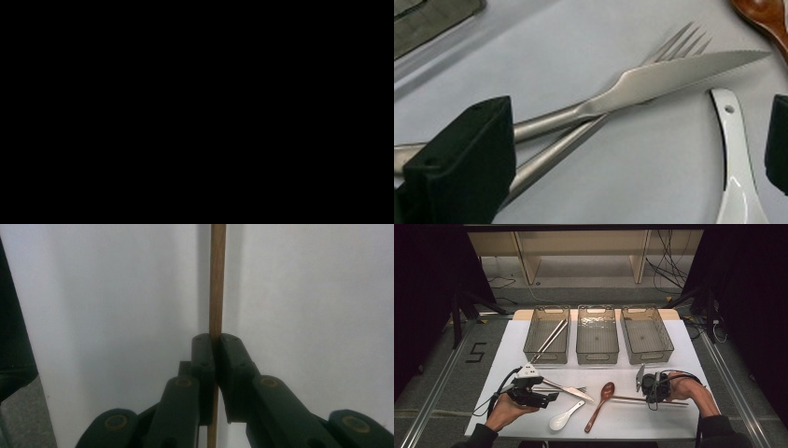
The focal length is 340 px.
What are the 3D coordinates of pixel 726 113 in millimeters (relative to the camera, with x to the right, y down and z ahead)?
(81, 1, 199)

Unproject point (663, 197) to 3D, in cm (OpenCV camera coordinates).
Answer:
(4.1, 4.8, 18.9)

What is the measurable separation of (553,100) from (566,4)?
0.255 ft

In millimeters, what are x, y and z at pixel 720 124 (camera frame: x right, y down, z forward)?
(77, 7, 197)

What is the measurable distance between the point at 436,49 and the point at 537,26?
0.065 m

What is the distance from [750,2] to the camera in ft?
0.763

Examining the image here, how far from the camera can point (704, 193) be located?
7.51 inches

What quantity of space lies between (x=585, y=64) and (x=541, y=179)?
7.8cm

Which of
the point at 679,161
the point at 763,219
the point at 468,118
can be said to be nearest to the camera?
the point at 468,118

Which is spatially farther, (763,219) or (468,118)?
(763,219)

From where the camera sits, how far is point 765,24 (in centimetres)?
22.7

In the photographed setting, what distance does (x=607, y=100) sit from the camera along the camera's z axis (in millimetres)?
199

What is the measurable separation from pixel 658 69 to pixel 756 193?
0.088 metres

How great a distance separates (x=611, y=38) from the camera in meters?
0.231

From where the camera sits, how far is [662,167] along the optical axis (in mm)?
196

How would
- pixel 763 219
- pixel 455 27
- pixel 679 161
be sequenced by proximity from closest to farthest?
pixel 763 219 → pixel 679 161 → pixel 455 27

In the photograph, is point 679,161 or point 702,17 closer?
point 679,161

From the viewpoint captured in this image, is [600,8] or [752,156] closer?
[752,156]

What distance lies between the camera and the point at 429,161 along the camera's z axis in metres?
0.070

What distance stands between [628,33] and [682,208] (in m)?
0.120

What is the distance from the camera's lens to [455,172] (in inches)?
2.73

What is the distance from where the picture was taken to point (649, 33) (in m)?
0.234
